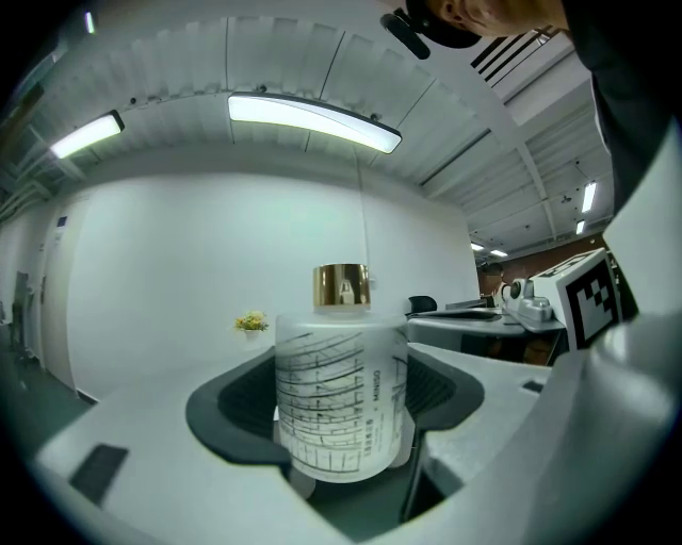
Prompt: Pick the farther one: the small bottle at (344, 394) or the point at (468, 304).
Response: point at (468, 304)

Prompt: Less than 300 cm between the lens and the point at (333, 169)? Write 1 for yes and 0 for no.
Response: 1

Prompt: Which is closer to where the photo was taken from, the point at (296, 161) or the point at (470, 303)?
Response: point at (296, 161)

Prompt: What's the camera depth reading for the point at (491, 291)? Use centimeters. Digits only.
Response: 275

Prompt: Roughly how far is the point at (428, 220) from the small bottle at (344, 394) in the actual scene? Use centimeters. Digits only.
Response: 210

